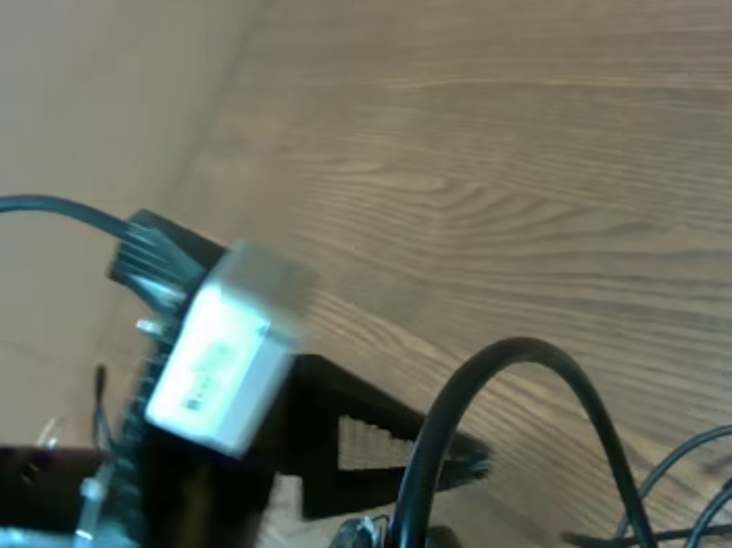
How far apart are the spot at 284,71 and the spot at 543,103 in real space, point to point (centimetres)? No need to be exact.

about 41 cm

Work out how far the spot at 484,486 is from the camera's viewpoint. In centimetres, please. No need to be exact.

about 41 cm

How far does the camera sit from the spot at 543,103 (centimetres)? No need to be exact.

about 50 cm

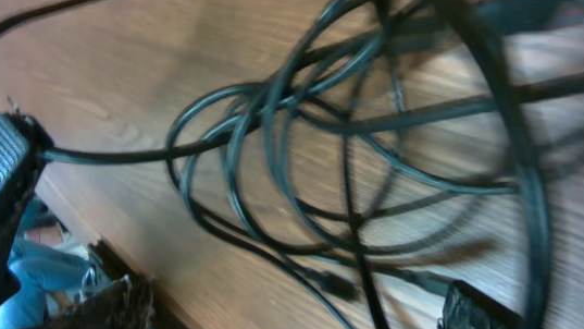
How far apart are the spot at 400,196 and the spot at 59,197 in real space, point to point (centimetres)? No need to be exact.

about 62 cm

Work out how far the spot at 570,58 is from the camera's viewpoint. In centimetres, please. No need to be exact.

about 13 cm

How far does the camera sit from the spot at 342,315 (centimetres)? No need to be exact.

about 23 cm

